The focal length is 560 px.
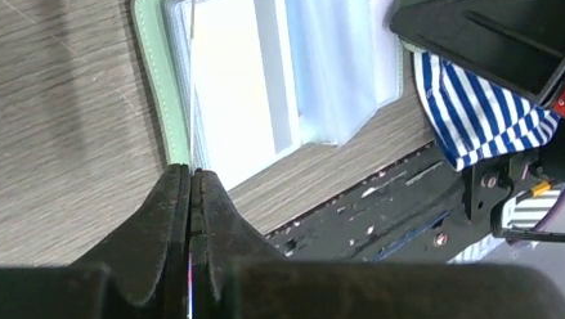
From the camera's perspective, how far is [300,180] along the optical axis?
314 millimetres

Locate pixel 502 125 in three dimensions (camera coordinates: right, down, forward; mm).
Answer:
(132, -22, 361)

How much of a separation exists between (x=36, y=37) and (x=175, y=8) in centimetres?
5.8

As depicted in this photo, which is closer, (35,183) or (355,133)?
(35,183)

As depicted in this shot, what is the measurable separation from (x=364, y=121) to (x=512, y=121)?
0.341 ft

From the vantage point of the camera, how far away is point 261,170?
29.1 cm

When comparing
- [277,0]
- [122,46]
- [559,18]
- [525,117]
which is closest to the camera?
[122,46]

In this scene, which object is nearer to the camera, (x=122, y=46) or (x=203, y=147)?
(x=122, y=46)

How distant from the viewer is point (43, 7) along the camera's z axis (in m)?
0.19

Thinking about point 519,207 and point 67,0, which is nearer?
point 67,0

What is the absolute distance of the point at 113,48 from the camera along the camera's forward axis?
0.21 metres

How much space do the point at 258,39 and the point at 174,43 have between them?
0.133ft

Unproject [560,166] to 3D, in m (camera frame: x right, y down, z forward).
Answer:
(0.197, 0.003, 0.436)

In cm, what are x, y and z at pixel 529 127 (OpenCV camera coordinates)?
(15.9, -2.2, 39.1)

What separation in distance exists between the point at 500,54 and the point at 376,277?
0.27 m

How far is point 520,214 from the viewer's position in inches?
19.03

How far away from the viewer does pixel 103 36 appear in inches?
8.29

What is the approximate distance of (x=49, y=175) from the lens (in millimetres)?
216

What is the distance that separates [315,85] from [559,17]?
114mm

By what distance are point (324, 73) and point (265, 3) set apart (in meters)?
0.05

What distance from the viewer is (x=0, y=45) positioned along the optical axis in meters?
0.19

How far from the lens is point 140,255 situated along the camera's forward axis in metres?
0.09

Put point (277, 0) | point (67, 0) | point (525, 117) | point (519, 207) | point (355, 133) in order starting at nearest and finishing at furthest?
point (67, 0) → point (277, 0) → point (355, 133) → point (525, 117) → point (519, 207)
